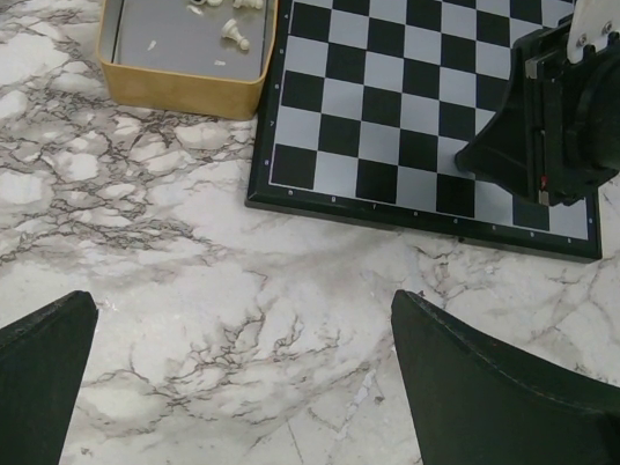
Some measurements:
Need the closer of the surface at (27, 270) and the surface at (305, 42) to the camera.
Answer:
the surface at (27, 270)
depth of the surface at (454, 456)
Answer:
105 millimeters
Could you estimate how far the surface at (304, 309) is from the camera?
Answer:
359 millimeters
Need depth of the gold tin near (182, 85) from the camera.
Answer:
343 millimeters
